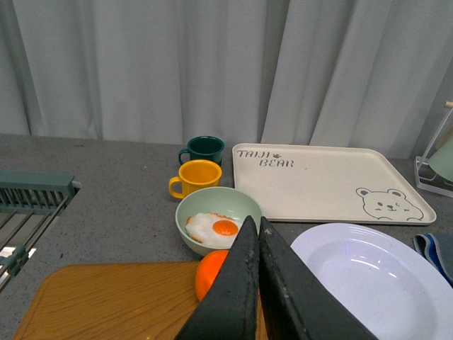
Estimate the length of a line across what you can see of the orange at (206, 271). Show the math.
Real span ≈ 5.4 cm
Edge pixels: (196, 292), (217, 250)
Span in the image = √((217 - 196)² + (292 - 250)²) = 47 px
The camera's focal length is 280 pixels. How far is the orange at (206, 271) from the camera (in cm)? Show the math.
Distance from the camera = focal length × real span / span in the image = 280 × 5.4 / 47 = 32.2 cm
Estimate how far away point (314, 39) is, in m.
0.577
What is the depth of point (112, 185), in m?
0.568
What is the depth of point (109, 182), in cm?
57.9
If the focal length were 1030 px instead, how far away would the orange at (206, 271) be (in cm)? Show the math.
Distance from the camera = focal length × real span / span in the image = 1030 × 5.4 / 47 = 118.3 cm
